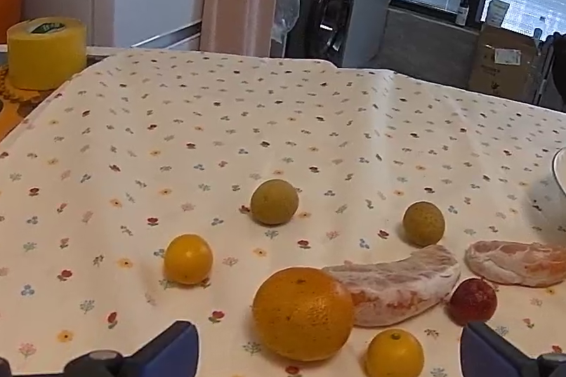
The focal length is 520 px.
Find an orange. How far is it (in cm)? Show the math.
Position in the image: (303, 312)
Edge pixels: (253, 314), (353, 314)
Size in the image = 353 - 253 = 100 px
True size ≈ 4.2 cm
Depth = focal length · true size / size in the image = 520 · 4.2 / 100 = 21.8 cm
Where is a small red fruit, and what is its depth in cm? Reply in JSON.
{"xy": [475, 299], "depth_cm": 25.4}
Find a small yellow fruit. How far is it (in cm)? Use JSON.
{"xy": [393, 359], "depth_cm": 21.2}
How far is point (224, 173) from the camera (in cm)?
33.9
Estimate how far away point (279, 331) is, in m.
0.207
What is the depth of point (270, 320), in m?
0.209
